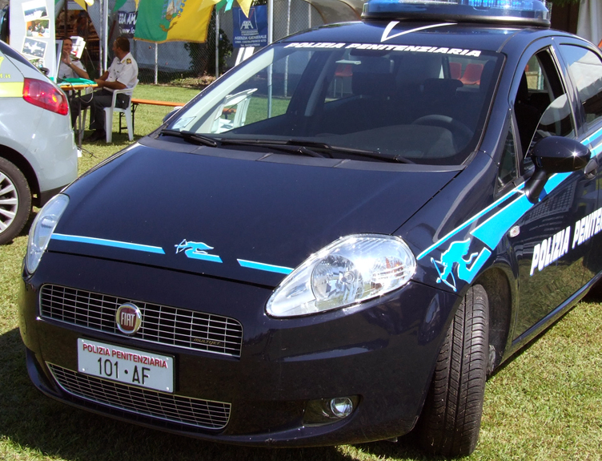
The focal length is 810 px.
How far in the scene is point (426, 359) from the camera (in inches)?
108

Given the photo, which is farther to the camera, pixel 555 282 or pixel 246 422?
pixel 555 282

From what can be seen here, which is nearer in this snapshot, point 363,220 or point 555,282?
point 363,220

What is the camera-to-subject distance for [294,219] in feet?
9.36

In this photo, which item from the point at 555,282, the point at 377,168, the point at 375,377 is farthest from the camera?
the point at 555,282

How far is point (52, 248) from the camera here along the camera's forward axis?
2983mm

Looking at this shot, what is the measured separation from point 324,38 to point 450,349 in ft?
6.28

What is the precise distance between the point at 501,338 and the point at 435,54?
1.34 metres

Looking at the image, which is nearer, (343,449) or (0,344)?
(343,449)

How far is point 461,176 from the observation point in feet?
10.2

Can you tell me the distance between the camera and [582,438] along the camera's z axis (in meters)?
3.28

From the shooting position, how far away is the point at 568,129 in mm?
3992

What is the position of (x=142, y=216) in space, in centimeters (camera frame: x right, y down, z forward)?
(-58, -5, 298)

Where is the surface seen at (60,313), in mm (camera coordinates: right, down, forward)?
(-862, 298, 2904)

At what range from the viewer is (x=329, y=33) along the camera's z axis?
4163mm

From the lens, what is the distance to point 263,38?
56.4 feet

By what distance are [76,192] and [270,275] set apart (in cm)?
107

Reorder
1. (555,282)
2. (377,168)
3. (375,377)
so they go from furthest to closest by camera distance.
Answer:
(555,282) > (377,168) > (375,377)

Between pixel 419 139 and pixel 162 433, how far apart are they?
160 cm

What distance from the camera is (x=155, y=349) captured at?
269 cm

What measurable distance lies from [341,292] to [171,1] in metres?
11.3

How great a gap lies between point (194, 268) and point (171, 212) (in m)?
0.35

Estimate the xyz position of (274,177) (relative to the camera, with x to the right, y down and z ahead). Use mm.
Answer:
(-105, -207, 3150)
